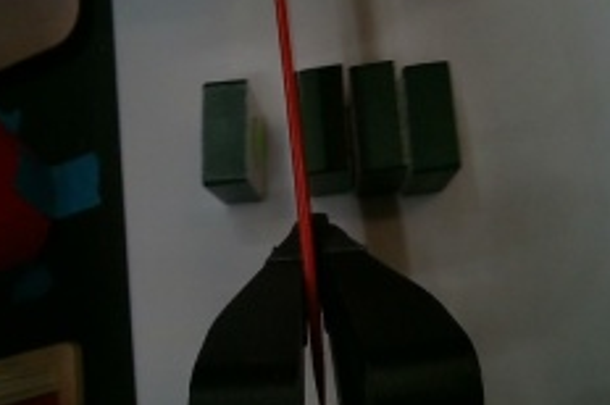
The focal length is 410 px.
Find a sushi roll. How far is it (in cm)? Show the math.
Location: (358, 132)
Endpoints: (354, 130), (402, 126)
Size in pixels = sqrt((402 - 354)^2 + (130 - 126)^2) = 48 px
Physical size ≈ 1.9 cm
Distance from the camera = focal length * physical size / size in pixels = 410 * 1.9 / 48 = 16.2 cm
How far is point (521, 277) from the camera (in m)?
0.184
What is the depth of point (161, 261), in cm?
20.7
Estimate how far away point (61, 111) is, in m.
0.227
